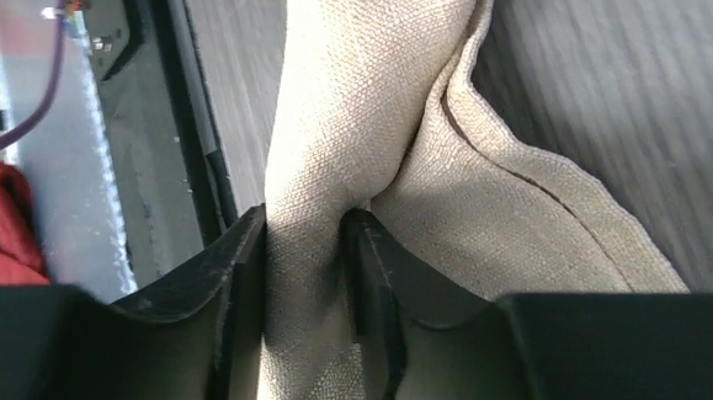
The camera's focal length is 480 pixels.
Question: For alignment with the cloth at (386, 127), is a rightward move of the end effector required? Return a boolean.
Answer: True

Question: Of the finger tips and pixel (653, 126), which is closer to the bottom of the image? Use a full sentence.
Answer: The finger tips are closer to the bottom edge than pixel (653, 126).

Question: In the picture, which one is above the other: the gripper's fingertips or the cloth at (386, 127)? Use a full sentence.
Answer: The cloth at (386, 127) appears above the gripper's fingertips in the picture.

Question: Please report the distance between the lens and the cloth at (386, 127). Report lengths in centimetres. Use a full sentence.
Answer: Measured from the camera, the cloth at (386, 127) is 11.6 centimetres away.

